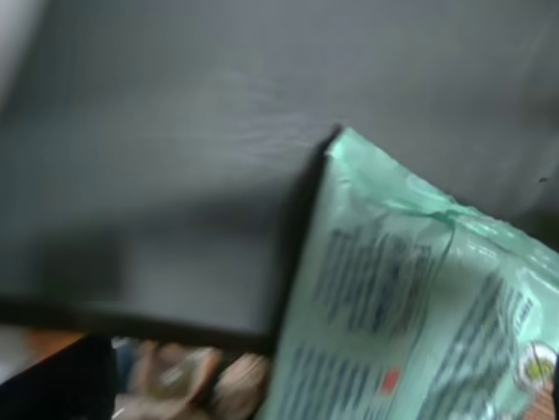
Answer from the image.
the teal packet left/right of gripper:
right
the teal packet forward distance from tips along the gripper's axis (cm):
2.4
